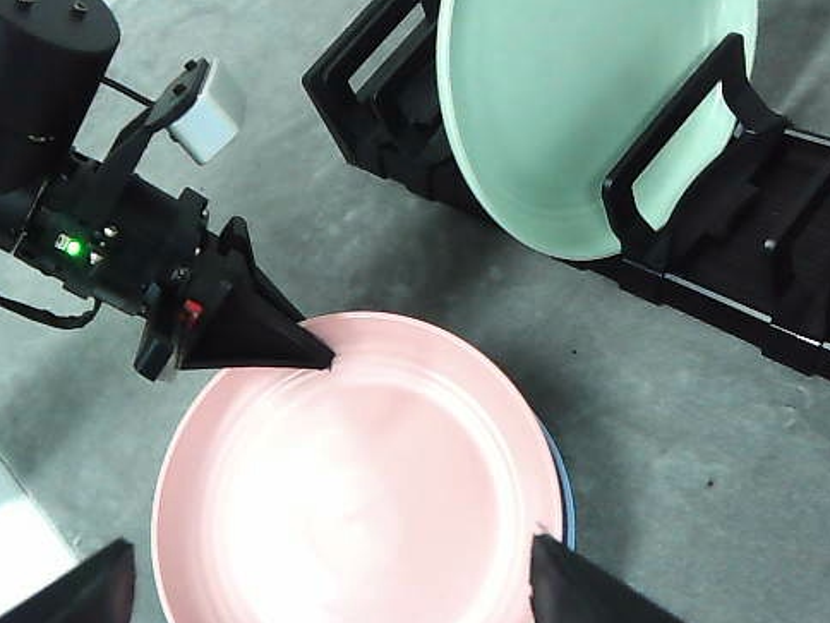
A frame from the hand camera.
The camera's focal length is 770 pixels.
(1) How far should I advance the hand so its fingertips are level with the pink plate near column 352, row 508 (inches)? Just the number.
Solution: 9.9
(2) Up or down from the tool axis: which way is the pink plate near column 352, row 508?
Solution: down
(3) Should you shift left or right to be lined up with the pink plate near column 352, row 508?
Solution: right
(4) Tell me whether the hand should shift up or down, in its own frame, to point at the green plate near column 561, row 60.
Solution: up
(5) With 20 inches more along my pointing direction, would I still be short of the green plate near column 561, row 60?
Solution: No
